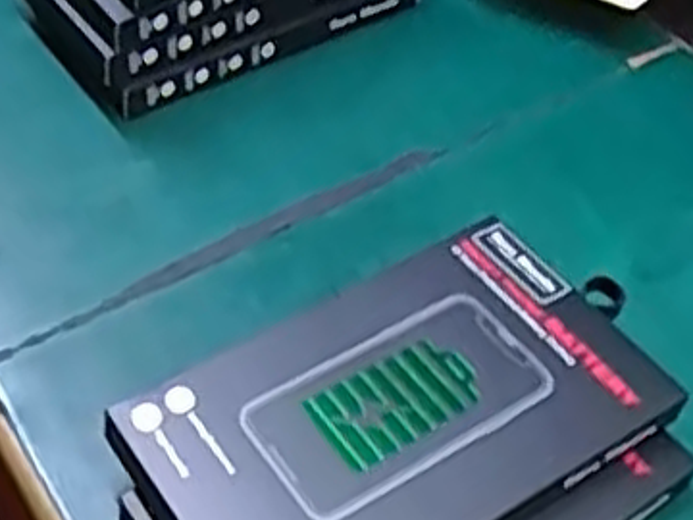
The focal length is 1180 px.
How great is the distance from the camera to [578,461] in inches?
12.22

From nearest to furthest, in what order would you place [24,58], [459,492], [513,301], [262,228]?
1. [459,492]
2. [513,301]
3. [262,228]
4. [24,58]

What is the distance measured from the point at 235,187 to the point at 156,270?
4.6 cm

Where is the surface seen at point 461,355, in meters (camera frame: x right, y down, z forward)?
(0.030, 0.025, 0.325)

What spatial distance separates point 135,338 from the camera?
14.06 inches

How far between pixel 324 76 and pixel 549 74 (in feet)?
0.279

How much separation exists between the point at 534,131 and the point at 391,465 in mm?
175

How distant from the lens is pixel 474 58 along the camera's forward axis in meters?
0.460

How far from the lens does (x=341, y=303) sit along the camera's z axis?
0.332 m

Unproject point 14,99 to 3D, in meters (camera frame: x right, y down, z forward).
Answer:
(-0.123, -0.060, 0.428)

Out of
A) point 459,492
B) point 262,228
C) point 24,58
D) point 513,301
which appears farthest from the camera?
point 24,58

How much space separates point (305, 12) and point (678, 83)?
14.2 cm

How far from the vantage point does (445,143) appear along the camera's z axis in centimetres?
42.4

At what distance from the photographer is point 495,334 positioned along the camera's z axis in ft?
1.089

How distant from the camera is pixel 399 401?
0.315m

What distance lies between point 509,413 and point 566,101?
0.555 ft

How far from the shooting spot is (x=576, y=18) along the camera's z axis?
468mm

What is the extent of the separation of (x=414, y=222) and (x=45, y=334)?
0.125 meters

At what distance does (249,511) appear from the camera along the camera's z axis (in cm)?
28.9

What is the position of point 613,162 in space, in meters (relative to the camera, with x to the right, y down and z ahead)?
(0.093, -0.035, 0.428)

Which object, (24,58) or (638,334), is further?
(24,58)

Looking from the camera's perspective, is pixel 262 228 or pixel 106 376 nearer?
pixel 106 376

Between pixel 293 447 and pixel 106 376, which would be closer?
pixel 293 447
